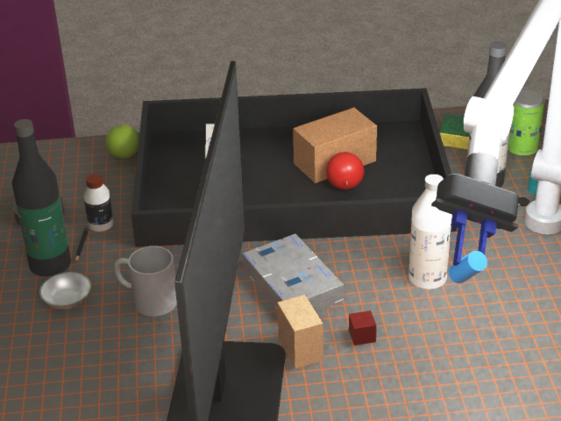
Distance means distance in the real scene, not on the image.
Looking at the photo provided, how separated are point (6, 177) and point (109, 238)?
12.32 inches

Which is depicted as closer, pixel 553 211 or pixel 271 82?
pixel 553 211

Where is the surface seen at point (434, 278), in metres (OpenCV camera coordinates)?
(0.268, 0.118, 1.949)

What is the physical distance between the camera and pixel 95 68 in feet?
13.295

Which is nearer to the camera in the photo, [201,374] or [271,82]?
[201,374]

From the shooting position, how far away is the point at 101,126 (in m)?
3.736

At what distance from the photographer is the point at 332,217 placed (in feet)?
6.751

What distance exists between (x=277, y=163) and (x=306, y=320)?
572mm

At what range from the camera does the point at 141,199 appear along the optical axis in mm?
2115

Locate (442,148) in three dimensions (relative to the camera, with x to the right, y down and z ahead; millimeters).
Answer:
(316, -121, 2181)

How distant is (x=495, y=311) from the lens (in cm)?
191.0

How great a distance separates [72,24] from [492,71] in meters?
2.611

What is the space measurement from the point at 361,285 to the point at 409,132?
1.655ft

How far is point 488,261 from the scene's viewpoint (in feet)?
6.620

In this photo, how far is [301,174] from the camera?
2.250 meters

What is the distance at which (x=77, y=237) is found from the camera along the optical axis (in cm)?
210.7

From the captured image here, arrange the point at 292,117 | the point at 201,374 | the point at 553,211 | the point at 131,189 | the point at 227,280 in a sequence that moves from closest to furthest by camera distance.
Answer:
the point at 201,374
the point at 227,280
the point at 553,211
the point at 131,189
the point at 292,117
